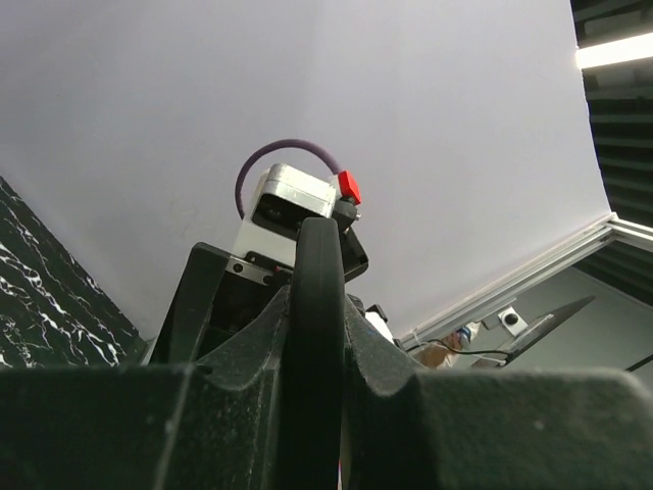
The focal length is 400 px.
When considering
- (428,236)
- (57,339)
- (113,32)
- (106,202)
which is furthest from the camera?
(428,236)

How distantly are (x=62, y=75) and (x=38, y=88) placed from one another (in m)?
0.05

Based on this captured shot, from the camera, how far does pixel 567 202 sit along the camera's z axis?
800mm

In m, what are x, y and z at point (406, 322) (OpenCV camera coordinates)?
(0.188, 0.158, 0.857)

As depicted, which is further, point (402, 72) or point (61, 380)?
point (402, 72)

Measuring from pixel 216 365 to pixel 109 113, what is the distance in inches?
28.33

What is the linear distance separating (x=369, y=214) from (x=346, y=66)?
0.26 metres

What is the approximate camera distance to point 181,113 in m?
0.67

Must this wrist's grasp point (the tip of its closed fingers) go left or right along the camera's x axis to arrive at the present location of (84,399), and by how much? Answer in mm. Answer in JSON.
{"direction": "left", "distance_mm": 18}

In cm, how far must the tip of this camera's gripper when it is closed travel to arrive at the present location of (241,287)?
11.1

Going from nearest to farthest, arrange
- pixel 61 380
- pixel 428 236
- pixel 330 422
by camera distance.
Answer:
pixel 61 380 → pixel 330 422 → pixel 428 236

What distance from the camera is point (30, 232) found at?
64.0 cm

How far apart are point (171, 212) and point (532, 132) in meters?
0.68

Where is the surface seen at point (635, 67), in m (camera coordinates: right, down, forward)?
(1.733, -0.989, 2.166)

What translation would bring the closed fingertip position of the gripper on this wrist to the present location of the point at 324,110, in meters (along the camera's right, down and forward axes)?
(0.012, -0.252, 0.530)

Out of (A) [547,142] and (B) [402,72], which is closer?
(B) [402,72]

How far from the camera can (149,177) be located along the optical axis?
2.297 ft

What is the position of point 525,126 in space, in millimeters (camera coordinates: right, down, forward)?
(378, -223, 724)

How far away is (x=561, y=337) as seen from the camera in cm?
306.2

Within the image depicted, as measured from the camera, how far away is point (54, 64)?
25.16 inches

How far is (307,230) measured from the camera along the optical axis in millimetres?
125

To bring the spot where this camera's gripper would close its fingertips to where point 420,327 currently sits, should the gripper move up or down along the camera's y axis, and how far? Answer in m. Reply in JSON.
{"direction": "down", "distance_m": 0.149}

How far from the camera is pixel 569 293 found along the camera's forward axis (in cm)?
341.3

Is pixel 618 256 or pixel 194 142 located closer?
pixel 194 142

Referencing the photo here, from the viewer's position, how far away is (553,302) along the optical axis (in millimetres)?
3380

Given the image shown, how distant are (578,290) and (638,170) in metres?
1.27

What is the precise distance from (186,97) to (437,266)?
56.7 centimetres
